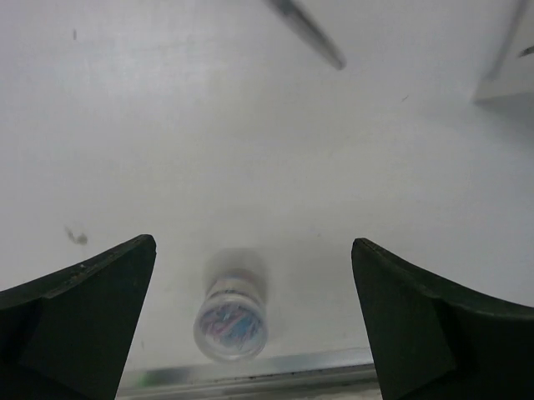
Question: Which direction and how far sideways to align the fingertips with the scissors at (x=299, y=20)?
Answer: 0.033 m right, roughly.

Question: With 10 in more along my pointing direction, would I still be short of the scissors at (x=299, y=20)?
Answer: no

